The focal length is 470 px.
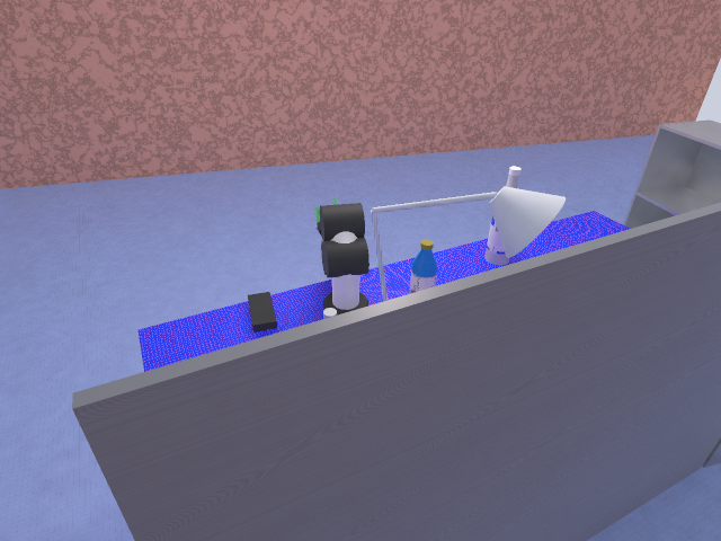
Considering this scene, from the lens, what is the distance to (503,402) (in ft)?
2.484

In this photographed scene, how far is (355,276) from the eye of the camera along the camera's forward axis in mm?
1158

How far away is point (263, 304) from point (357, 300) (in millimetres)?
251

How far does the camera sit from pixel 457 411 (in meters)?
0.707

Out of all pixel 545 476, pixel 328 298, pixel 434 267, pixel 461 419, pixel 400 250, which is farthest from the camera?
pixel 400 250

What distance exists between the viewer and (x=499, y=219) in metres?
0.823

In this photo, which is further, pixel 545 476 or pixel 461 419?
pixel 545 476

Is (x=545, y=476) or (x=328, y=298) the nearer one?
(x=545, y=476)

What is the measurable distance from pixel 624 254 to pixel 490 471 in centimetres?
45.9

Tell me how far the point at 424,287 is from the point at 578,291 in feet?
1.723

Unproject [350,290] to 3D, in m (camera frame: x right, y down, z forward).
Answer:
(-0.024, 0.049, 1.172)

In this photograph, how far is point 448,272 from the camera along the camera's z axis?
142.1 centimetres

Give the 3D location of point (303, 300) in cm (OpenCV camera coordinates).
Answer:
(-15.7, 8.2, 129.1)

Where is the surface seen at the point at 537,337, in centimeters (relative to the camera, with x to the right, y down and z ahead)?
(26.6, 10.1, 70.4)

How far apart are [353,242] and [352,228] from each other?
35 mm

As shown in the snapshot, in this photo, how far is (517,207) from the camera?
79.8 centimetres

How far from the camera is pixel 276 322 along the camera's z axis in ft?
3.870

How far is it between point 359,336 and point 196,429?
7.74 inches

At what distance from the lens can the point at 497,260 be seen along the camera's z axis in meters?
1.450

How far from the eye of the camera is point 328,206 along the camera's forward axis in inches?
44.74

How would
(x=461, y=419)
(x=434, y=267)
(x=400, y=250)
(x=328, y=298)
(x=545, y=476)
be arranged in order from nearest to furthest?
(x=461, y=419) → (x=545, y=476) → (x=434, y=267) → (x=328, y=298) → (x=400, y=250)

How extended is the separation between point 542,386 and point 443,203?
369 millimetres

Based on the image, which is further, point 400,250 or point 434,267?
point 400,250
